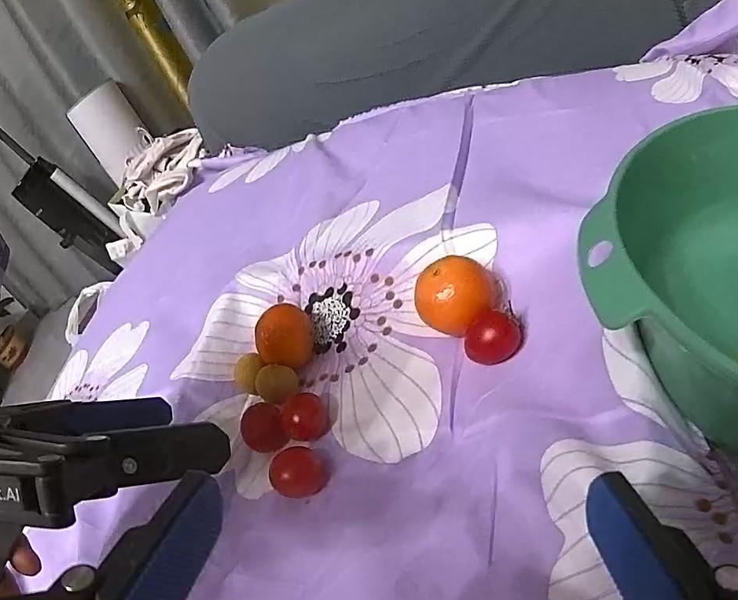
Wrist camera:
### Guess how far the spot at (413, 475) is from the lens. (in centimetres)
22.2 cm

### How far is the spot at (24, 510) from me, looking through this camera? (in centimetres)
9.8 cm

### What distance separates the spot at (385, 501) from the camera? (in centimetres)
21.7 cm

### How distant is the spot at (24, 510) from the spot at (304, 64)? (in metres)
0.698 m

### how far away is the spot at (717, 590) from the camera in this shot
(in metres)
0.055 m

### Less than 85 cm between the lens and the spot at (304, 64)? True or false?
true

